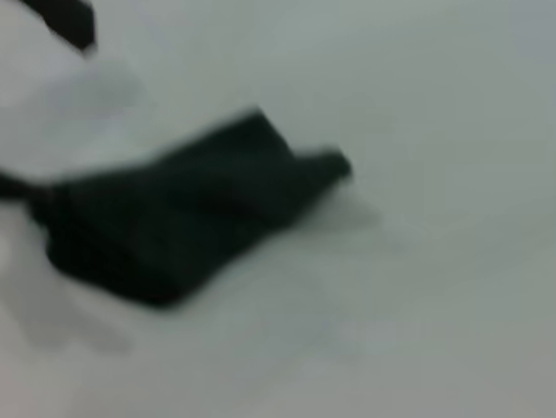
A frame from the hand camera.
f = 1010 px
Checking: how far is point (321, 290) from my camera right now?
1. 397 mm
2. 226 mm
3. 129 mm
1.
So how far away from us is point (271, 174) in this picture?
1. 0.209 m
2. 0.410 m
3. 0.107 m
2.
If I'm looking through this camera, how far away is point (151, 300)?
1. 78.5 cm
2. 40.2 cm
2.
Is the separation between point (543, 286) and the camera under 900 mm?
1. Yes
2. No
1.
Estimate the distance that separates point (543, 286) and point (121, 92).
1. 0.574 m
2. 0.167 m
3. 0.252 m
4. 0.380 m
3.
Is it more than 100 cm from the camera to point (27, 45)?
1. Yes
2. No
2.
